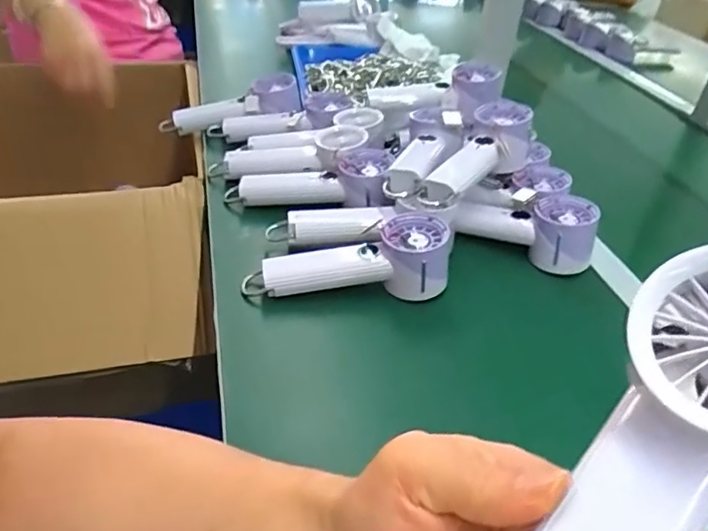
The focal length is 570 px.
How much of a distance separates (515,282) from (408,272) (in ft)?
0.579

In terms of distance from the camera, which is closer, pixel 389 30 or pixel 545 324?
pixel 545 324

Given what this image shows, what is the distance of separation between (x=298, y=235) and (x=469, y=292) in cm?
21.2

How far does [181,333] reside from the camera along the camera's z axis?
2.271 ft

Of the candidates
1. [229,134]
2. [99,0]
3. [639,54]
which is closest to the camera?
[229,134]

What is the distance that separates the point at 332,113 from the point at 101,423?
20.15 inches

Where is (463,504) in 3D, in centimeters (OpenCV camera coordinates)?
(4.1, 8.9, 21.2)

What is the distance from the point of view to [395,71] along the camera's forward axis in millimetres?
887

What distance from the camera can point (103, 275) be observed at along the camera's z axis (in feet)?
2.226

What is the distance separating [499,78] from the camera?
2.442 ft

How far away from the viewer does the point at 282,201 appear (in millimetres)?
654

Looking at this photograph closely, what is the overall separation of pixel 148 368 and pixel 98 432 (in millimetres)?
311

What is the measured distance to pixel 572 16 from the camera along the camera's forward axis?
137.6 centimetres

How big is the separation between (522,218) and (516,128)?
9.7cm

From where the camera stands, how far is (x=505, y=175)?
650mm

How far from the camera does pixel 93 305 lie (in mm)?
675

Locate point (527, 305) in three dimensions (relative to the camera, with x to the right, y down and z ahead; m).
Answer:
(0.198, 0.046, 0.650)

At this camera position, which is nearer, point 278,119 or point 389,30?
point 278,119

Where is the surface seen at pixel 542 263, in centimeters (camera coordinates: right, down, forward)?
(19.9, -0.2, 60.1)

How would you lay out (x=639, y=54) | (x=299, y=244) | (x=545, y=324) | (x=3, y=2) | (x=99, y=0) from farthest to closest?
(x=639, y=54) → (x=99, y=0) → (x=3, y=2) → (x=545, y=324) → (x=299, y=244)

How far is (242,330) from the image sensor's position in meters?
0.548

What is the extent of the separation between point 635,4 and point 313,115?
62.52 inches

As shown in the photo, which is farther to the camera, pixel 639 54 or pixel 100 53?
pixel 639 54
